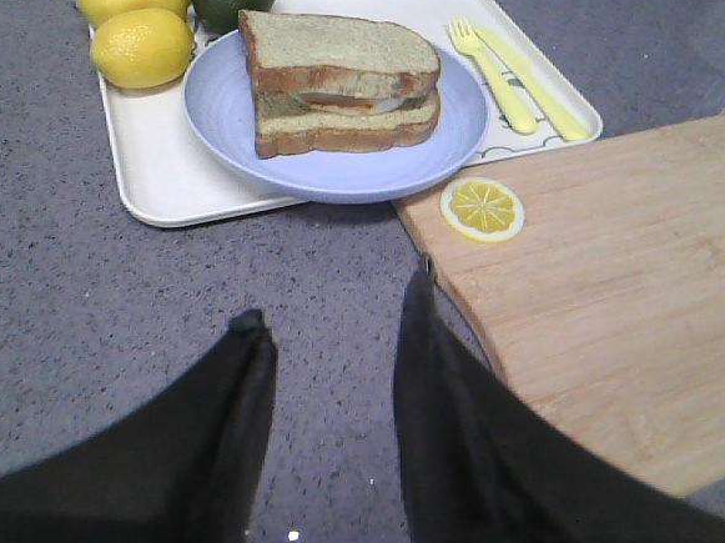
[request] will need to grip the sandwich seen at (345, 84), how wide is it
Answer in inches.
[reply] ~5.2 in
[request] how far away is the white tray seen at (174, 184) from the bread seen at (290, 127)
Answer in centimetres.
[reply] ~8.9 cm
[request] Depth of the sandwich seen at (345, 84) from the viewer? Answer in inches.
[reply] ~16.1 in
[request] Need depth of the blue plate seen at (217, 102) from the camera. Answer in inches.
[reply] ~18.5 in
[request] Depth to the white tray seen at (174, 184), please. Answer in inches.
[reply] ~16.6 in
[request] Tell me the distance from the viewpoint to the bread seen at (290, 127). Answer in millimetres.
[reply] ~424 mm
